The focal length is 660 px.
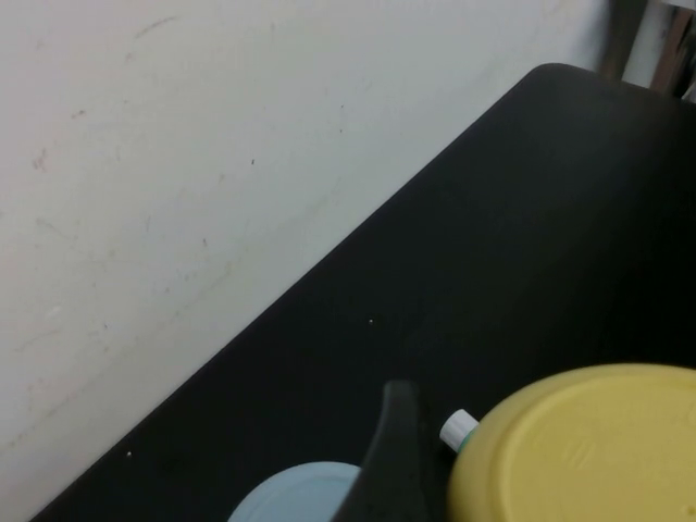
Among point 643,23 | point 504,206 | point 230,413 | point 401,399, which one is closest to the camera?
point 401,399

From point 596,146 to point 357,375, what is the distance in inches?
14.15

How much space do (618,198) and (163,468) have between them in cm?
40.5

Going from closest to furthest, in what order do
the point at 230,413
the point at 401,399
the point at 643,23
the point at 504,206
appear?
the point at 401,399 < the point at 230,413 < the point at 504,206 < the point at 643,23

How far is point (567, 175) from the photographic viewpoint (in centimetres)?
56.9

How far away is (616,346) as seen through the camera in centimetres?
41.1

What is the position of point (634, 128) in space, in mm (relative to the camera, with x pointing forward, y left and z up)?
(641, -273, 134)

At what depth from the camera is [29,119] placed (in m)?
0.248

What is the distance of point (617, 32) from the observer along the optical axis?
2.800 feet

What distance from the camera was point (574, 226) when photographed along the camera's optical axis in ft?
1.672

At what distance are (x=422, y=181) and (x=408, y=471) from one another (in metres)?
0.487

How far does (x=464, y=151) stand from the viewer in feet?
1.967

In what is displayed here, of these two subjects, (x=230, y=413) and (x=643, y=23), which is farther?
(x=643, y=23)

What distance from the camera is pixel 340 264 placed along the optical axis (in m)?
0.465

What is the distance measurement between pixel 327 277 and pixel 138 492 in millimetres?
185

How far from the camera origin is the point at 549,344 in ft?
1.356

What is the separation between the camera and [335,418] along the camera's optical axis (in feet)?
1.205

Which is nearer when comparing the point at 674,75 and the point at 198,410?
the point at 198,410

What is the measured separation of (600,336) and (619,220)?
13.7 centimetres

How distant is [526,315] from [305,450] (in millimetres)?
173

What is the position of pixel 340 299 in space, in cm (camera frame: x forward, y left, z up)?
(44.0, 0.6, -2.1)

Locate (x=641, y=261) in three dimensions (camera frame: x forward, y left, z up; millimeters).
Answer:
(476, -208, 4)
